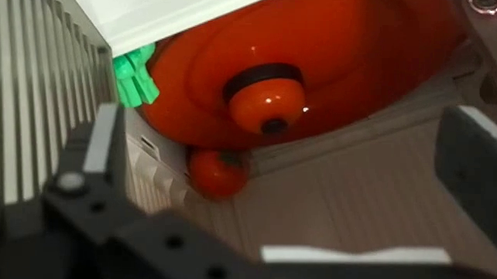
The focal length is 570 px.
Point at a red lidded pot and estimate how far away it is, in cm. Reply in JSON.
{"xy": [349, 33], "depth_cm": 45.1}
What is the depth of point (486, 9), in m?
0.275
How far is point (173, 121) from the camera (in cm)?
50.0
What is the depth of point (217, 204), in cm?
57.5
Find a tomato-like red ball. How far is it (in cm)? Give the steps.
Position in the image: (217, 172)
Edge pixels: (214, 200), (220, 151)
Apparent size = √((220 - 214)² + (200 - 151)²) = 49 px
Real size ≈ 4.9 cm
Distance from the camera = focal length · real size / apparent size = 570 · 4.9 / 49 = 57.0 cm
